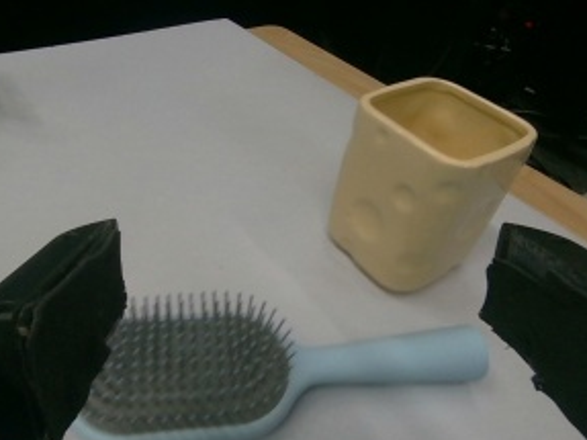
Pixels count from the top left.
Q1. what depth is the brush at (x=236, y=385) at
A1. approx. 8 inches

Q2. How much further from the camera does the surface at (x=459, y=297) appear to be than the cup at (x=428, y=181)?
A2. approx. 3 inches

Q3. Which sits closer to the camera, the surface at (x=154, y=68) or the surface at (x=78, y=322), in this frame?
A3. the surface at (x=78, y=322)

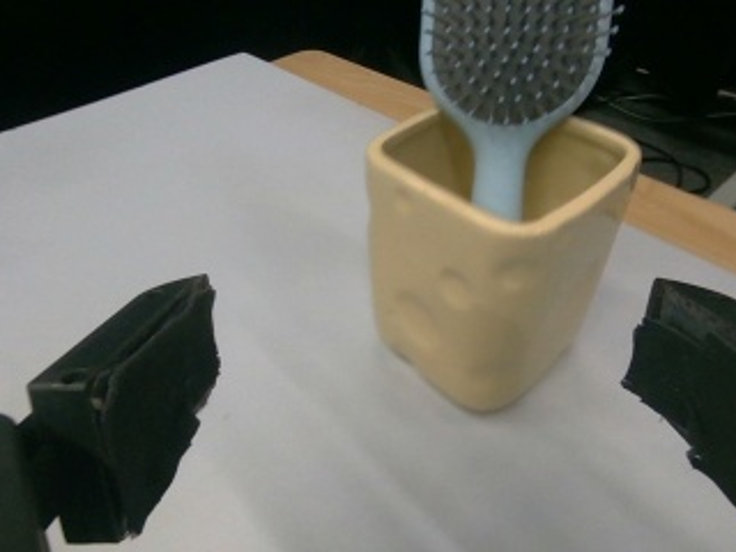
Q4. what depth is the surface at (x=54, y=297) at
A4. approx. 12 inches

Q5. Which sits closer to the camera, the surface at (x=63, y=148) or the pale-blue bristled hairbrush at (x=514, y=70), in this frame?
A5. the pale-blue bristled hairbrush at (x=514, y=70)

